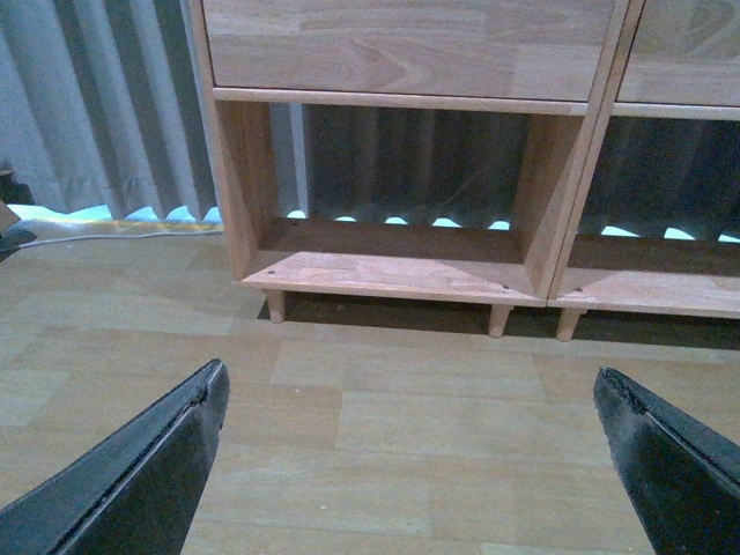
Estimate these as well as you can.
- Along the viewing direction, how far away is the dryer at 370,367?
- No dryer visible
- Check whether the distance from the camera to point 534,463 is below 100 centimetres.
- Yes
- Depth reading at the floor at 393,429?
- About 75.8 centimetres
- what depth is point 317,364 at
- About 87.9 centimetres
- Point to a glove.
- Not in frame
